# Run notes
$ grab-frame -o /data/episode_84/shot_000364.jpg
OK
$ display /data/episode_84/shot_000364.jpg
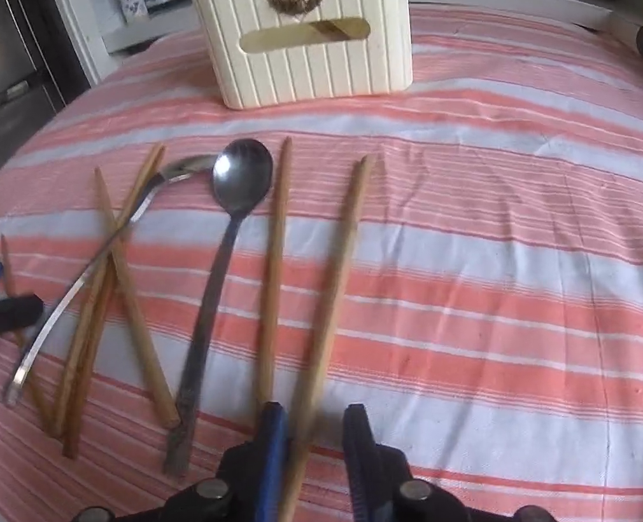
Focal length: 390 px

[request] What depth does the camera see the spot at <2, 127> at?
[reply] About 85.2 centimeters
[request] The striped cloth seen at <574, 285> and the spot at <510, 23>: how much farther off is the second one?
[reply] About 31.3 centimeters
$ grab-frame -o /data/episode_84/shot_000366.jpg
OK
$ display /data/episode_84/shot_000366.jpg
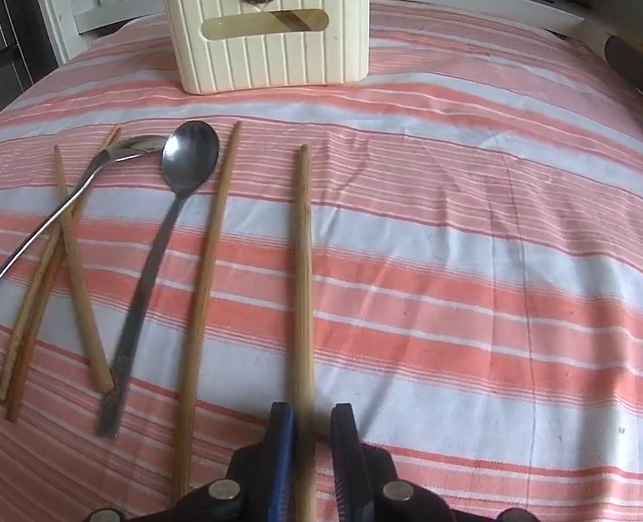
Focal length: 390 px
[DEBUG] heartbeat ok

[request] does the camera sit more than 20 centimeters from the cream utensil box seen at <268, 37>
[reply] Yes
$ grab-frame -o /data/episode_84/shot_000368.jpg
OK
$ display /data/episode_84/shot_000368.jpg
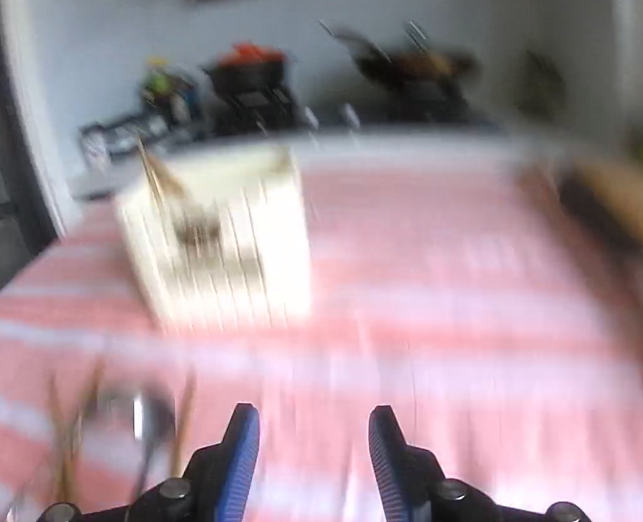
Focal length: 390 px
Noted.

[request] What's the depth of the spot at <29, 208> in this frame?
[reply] About 78.4 centimeters
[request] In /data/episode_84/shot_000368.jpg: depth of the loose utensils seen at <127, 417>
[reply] About 26.2 centimeters
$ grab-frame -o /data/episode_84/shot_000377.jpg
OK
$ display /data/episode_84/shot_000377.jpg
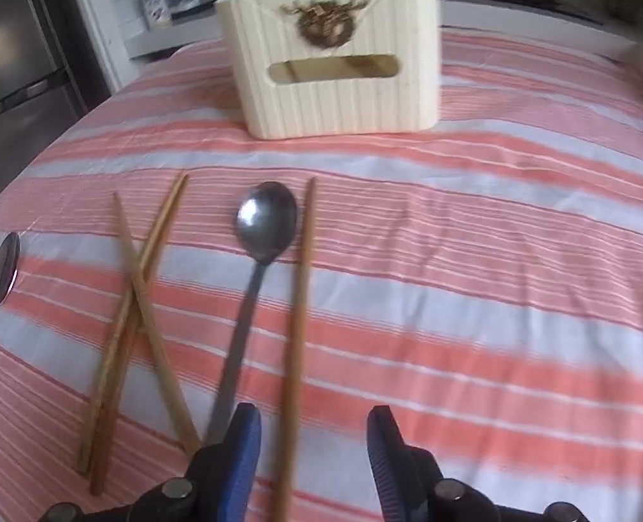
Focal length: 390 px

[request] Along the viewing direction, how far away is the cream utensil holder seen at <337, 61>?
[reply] About 25.7 centimeters
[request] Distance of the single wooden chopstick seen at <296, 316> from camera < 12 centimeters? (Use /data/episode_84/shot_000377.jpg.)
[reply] No
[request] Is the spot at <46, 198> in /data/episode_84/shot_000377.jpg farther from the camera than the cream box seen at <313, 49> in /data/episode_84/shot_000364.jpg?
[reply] Yes
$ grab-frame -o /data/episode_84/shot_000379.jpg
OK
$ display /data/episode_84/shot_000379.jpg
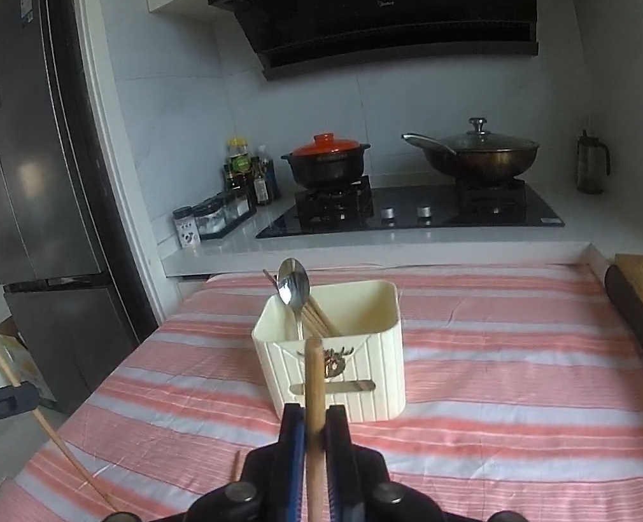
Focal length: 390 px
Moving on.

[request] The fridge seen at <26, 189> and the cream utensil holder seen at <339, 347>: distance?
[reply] About 117.6 centimeters
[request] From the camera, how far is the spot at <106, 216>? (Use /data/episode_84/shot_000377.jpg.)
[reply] About 27.1 centimeters
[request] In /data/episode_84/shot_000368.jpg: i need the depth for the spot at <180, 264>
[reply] About 32.1 centimeters
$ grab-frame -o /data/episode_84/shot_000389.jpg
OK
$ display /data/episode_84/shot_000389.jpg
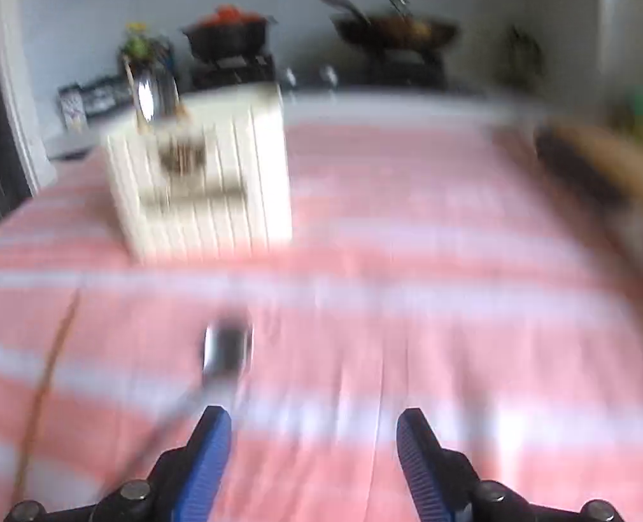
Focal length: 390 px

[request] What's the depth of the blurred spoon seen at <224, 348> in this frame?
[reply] About 23.9 centimeters
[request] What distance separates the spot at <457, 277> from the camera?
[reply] About 30.1 centimeters
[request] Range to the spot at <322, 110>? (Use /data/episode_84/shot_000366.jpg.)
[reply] About 26.2 centimeters
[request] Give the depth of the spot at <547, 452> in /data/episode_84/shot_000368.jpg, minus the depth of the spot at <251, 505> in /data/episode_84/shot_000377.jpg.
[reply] 8.1 centimeters
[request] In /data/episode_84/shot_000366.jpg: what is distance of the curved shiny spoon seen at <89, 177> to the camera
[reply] About 21.7 centimeters
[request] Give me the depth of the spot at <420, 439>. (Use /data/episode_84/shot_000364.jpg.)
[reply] About 11.5 centimeters
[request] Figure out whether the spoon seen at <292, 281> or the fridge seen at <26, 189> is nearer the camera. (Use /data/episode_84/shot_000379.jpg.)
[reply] The spoon
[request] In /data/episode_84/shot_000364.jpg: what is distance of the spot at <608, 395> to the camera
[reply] About 11.1 centimeters
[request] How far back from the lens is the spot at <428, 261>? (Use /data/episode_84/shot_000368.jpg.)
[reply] About 40.8 centimeters
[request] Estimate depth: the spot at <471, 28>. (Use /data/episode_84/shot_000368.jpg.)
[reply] About 99.3 centimeters
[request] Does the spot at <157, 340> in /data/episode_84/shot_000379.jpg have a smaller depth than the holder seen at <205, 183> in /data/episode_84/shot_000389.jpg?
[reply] No
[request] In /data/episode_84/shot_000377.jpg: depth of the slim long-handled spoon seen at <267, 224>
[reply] About 21.4 centimeters
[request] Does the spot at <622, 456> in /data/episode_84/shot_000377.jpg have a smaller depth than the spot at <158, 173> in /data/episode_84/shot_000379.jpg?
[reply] Yes
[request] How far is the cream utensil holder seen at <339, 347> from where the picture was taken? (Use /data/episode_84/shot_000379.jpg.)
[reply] About 39.1 centimeters
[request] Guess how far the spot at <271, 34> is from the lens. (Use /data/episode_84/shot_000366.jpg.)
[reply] About 26.2 centimeters
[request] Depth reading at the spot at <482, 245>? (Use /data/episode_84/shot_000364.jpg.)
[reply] About 16.9 centimeters
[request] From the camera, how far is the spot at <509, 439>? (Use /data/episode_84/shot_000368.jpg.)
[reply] About 21.8 centimeters
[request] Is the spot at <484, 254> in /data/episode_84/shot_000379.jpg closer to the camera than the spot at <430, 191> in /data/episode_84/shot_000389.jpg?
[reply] No
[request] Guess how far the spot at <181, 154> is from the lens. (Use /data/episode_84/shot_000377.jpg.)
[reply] About 31.9 centimeters
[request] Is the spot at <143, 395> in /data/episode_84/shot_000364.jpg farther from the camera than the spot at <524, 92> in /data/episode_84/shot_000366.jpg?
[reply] No
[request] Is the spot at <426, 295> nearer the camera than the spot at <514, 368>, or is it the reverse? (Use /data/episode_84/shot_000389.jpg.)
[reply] The spot at <514, 368>
